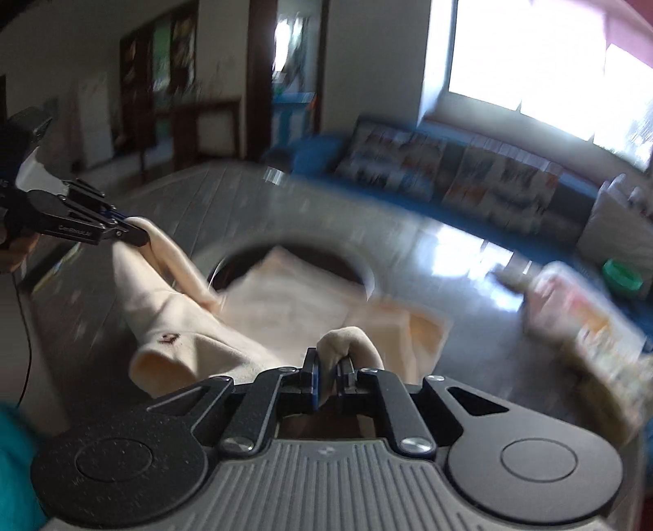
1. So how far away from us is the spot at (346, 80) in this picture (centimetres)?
About 188.4 cm
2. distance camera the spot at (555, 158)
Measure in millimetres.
About 1758 mm
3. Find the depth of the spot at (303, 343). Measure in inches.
About 14.0 in
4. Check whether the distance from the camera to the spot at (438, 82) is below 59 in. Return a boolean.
False
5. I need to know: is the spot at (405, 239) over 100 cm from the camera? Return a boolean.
False
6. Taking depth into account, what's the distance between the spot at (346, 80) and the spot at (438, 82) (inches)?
About 29.4 in
